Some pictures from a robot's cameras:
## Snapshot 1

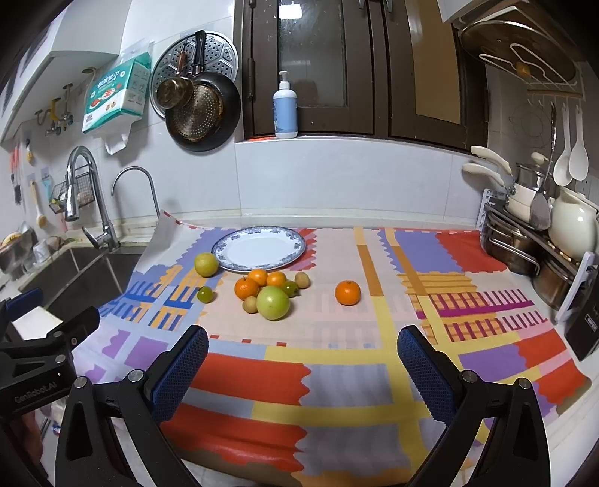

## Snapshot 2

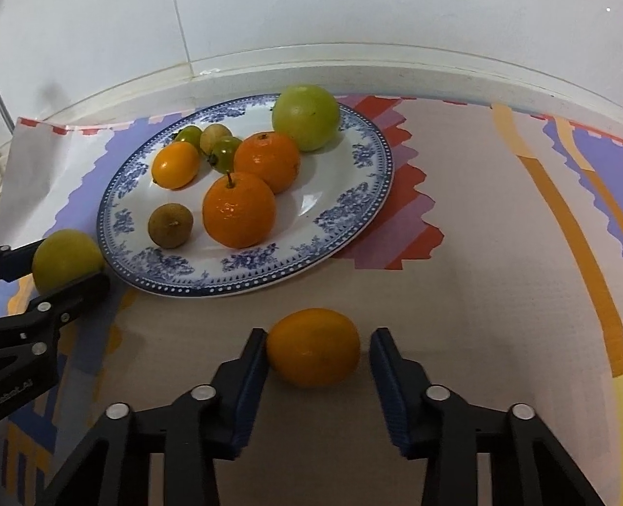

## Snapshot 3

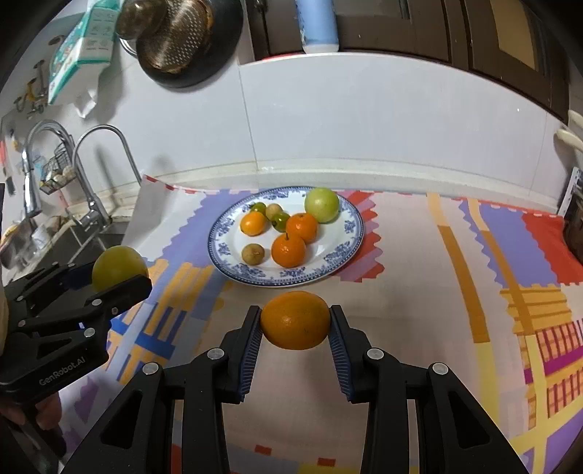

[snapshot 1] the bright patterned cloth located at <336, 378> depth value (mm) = 245
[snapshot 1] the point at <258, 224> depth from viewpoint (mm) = 625
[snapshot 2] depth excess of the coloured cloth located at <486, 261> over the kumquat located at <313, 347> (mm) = 46
